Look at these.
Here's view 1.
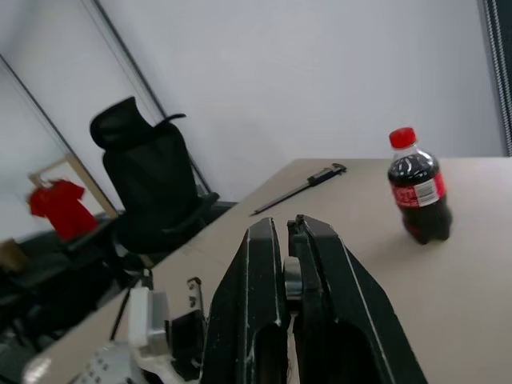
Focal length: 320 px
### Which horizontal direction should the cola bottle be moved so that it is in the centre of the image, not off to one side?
left

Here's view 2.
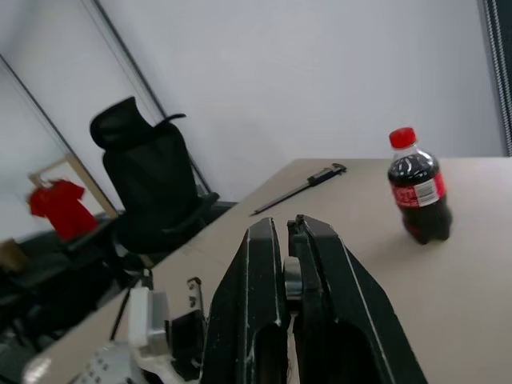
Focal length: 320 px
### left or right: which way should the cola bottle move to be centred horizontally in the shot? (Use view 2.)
left

